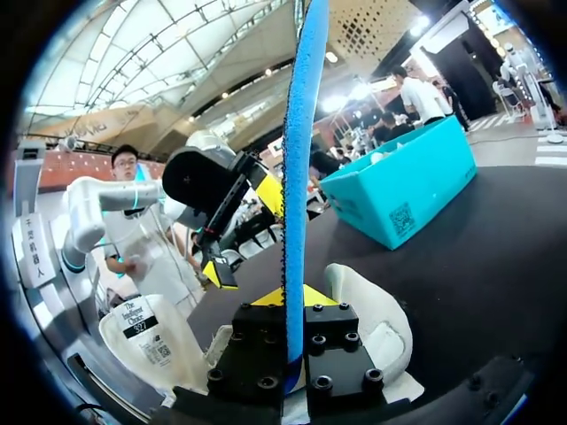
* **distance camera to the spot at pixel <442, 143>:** 24.9 cm
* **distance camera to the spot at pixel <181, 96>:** 392.5 cm
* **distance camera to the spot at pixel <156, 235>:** 84.7 cm
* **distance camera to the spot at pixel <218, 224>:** 22.0 cm
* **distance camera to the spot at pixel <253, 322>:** 6.5 cm
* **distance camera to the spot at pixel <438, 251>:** 19.8 cm
